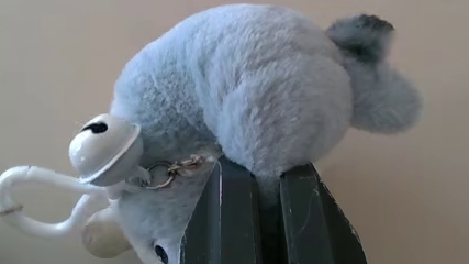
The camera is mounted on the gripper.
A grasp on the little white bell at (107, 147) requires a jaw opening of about 21 millimeters.
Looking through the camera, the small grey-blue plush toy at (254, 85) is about 114 millimeters away.
